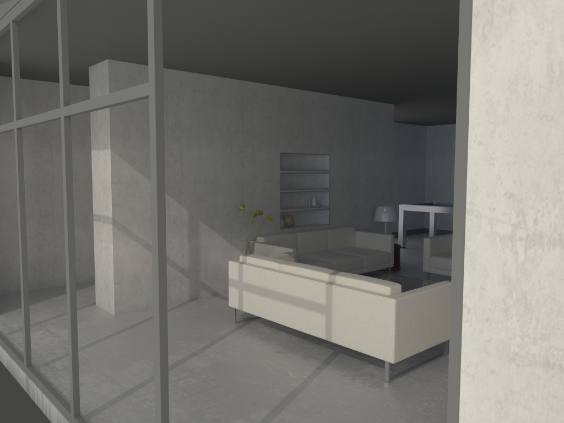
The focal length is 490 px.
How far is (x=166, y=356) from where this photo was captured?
1.94 meters

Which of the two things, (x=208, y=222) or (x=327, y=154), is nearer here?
(x=208, y=222)

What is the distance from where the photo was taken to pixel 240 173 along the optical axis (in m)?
5.81

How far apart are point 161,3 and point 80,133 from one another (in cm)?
479

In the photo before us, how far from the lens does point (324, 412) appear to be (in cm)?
290

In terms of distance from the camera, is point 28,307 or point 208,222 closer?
point 28,307

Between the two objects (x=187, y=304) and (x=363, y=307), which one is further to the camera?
(x=187, y=304)

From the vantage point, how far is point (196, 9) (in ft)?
10.6

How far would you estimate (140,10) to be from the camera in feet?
10.7

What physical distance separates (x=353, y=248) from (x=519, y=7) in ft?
19.5

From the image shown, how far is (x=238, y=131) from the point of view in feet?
18.9

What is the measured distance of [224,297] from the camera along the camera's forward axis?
18.2 feet

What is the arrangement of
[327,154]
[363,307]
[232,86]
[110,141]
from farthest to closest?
[327,154] → [232,86] → [110,141] → [363,307]

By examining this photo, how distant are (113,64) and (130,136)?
701 millimetres

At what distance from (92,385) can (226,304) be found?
2122 millimetres

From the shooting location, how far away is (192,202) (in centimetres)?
540

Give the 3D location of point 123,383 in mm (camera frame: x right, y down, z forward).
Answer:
(-1072, 1162, 3296)

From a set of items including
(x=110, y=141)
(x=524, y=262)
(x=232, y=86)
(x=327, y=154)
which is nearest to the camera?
(x=524, y=262)

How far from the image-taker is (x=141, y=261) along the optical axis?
5.04 metres

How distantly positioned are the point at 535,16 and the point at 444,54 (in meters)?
3.96

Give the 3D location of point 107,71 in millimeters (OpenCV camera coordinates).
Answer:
(-1685, -1345, 4706)

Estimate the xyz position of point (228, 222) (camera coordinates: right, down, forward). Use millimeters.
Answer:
(-631, 126, 5737)

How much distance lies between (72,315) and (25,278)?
3.15ft
